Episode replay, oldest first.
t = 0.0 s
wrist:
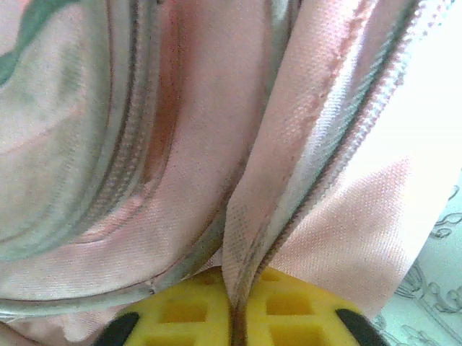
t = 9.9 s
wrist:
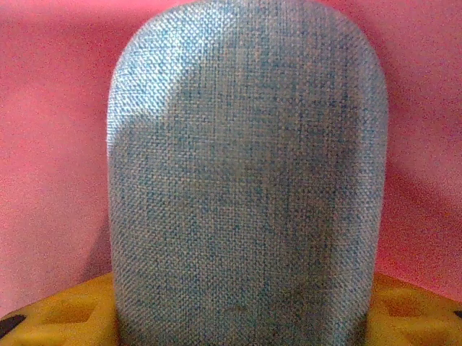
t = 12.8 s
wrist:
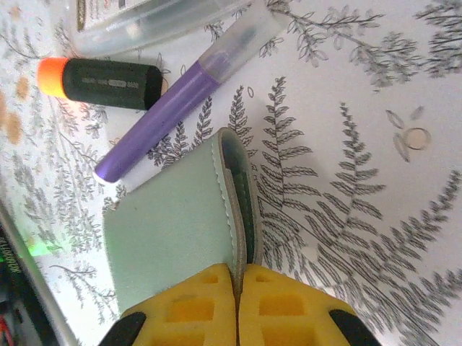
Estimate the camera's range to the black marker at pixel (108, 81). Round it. Roughly 16 cm.
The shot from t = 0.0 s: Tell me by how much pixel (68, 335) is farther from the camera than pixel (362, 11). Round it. 6 cm behind.
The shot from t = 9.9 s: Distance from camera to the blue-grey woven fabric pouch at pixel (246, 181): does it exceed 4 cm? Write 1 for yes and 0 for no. 1
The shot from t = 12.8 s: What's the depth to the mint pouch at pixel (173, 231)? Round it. Estimated at 12 cm.
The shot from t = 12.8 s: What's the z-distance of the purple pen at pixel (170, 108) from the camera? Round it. Looks like 14 cm.
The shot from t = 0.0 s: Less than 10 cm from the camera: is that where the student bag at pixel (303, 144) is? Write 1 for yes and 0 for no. 1
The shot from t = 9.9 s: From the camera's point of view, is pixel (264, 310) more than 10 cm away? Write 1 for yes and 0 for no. 0
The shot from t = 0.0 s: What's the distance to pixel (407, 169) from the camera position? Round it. The camera is 8 cm from pixel (407, 169).
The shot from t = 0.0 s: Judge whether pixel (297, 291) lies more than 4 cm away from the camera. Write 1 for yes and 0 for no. 1
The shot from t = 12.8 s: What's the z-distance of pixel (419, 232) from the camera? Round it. Estimated at 10 cm.
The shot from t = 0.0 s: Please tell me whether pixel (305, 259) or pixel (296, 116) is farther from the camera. My answer is pixel (305, 259).
